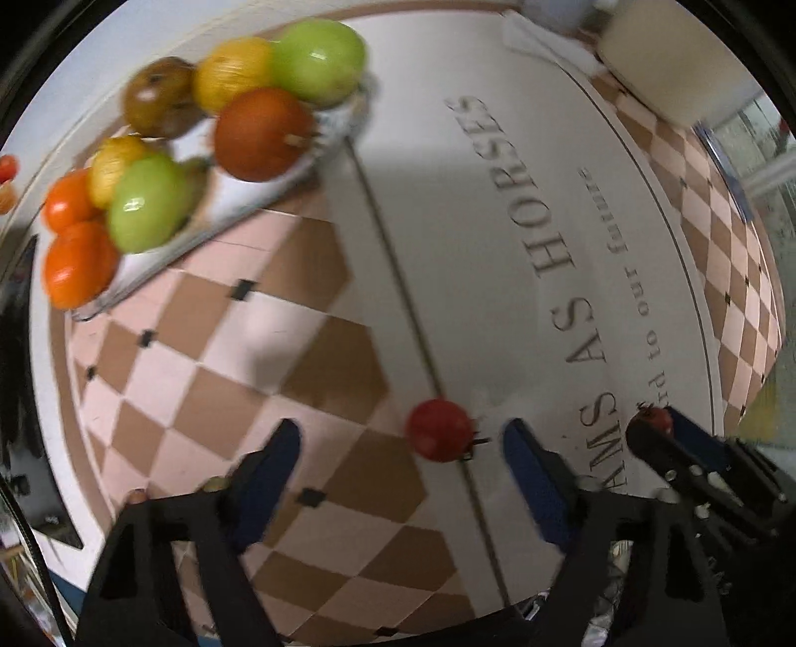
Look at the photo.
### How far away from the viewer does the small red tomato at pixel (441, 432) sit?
Close to 12.4 cm.

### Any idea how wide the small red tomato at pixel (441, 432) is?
Looks like 3.0 cm.

